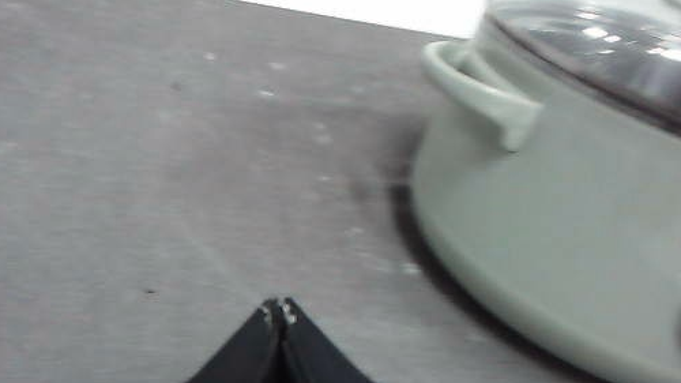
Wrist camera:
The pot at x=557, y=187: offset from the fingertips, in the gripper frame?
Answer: 12.4cm right, 2.2cm down and 14.4cm forward
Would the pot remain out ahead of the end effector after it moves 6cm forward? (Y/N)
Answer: Y
